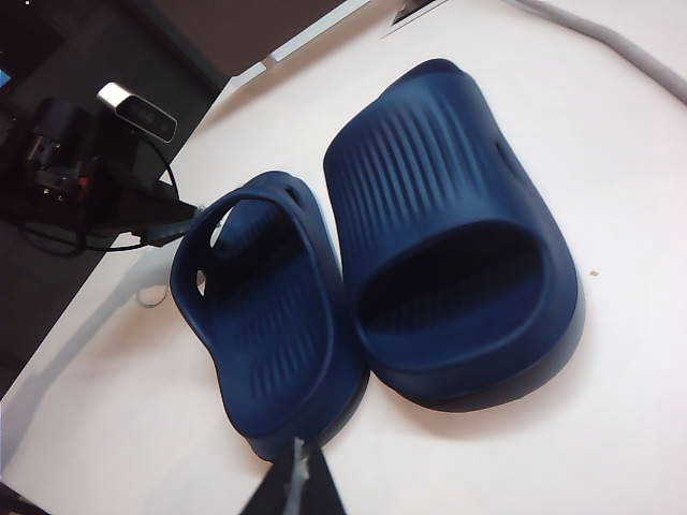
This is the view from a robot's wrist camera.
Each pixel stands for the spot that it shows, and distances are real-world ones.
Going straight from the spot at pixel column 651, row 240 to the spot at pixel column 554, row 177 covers 69 mm.
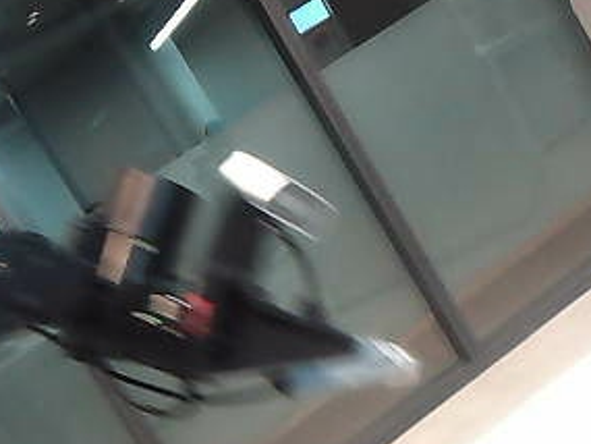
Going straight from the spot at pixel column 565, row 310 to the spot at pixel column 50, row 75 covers 1872 mm.
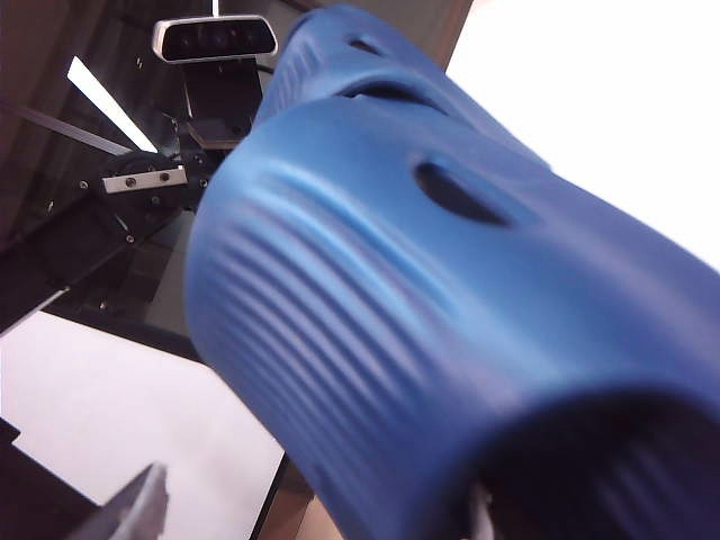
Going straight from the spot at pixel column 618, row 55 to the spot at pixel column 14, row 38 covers 3063 mm.
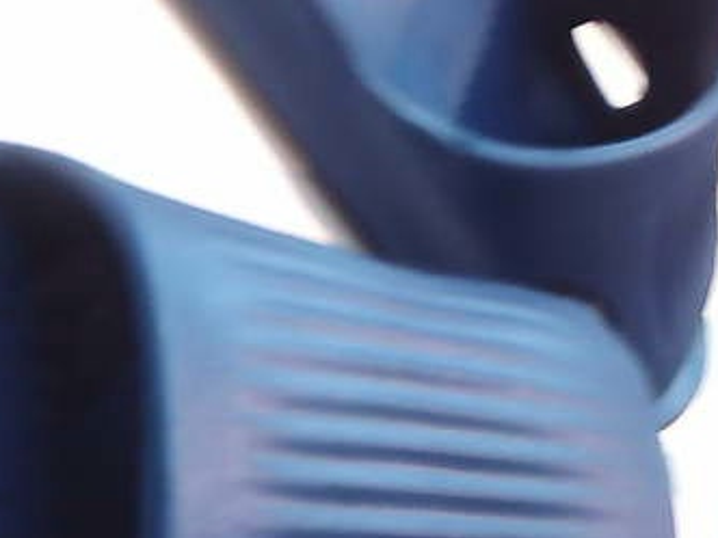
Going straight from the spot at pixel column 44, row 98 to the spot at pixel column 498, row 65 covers 142 mm.
